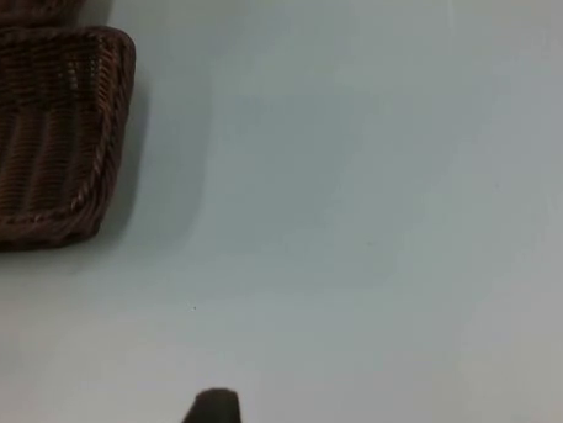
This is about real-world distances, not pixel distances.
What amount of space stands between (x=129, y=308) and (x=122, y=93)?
0.149 m

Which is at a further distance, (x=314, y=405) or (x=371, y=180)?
(x=371, y=180)

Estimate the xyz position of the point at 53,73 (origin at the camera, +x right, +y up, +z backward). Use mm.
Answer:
(-171, 103, -568)

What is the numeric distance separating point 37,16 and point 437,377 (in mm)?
391

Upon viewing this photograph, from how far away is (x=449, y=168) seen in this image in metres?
0.532

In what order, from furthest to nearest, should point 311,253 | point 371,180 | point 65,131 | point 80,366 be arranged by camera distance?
point 65,131 > point 371,180 > point 311,253 > point 80,366

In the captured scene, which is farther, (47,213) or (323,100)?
(323,100)

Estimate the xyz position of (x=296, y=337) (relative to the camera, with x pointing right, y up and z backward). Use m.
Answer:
(0.009, -0.076, -0.449)

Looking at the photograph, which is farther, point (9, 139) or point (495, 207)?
point (9, 139)

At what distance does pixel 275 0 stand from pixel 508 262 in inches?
13.23

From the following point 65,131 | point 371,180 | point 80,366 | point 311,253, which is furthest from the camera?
point 65,131

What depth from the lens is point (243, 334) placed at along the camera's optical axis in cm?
45.3

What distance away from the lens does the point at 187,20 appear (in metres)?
0.670

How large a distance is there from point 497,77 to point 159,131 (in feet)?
0.870

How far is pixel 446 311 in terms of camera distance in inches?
17.90

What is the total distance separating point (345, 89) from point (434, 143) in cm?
8.9

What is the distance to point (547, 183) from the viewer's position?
0.517 meters

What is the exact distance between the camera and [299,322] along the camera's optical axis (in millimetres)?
456

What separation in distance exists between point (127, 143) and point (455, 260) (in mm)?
259

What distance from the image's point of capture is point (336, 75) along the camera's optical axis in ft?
1.989

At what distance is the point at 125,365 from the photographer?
0.444 meters

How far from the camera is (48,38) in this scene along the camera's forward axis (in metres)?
0.554

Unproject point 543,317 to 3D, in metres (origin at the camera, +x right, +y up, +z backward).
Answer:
(0.155, -0.063, -0.448)
